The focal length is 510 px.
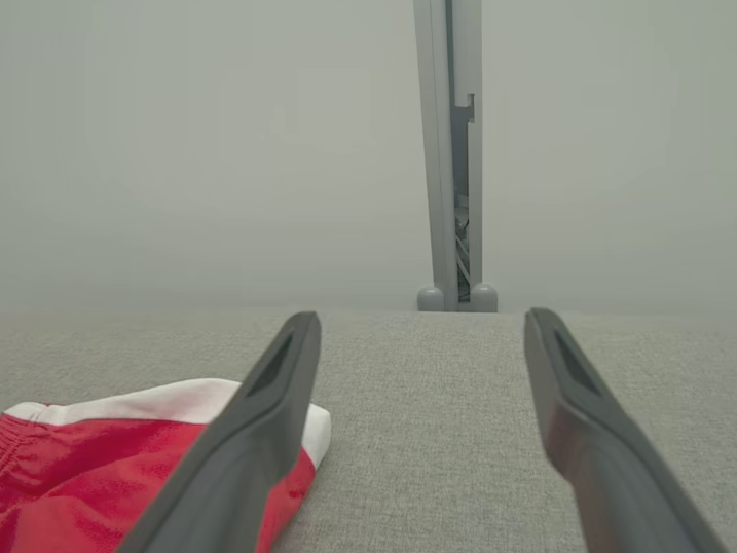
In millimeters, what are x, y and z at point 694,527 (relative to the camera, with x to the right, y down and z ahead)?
(40, 31, 58)

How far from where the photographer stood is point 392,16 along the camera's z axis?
0.583 m

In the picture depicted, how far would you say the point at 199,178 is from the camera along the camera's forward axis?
0.727 m

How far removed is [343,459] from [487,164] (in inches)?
18.42

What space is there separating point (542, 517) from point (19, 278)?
3.029ft

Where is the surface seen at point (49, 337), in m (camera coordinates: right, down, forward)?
(-0.276, 0.053, 0.462)

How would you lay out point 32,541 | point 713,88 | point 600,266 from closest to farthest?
point 32,541 < point 713,88 < point 600,266

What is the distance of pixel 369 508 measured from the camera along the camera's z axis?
0.806 ft

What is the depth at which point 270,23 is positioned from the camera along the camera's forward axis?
0.615m

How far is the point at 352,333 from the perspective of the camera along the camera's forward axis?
0.411m

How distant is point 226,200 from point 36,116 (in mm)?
283

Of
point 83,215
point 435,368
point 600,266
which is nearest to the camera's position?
point 435,368

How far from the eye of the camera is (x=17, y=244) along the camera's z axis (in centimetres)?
84.2

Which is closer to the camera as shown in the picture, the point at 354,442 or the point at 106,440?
the point at 106,440

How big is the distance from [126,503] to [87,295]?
0.738 metres

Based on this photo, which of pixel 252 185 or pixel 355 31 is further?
pixel 252 185

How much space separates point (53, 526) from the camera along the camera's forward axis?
20.2 cm

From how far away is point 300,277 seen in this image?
767mm

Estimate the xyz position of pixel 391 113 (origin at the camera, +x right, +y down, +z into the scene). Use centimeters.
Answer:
(2.8, -20.3, 63.3)

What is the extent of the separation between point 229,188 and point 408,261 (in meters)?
0.267

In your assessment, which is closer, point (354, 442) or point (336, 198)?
point (354, 442)

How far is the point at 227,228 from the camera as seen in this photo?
75.3 centimetres

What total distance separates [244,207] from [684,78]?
578 mm
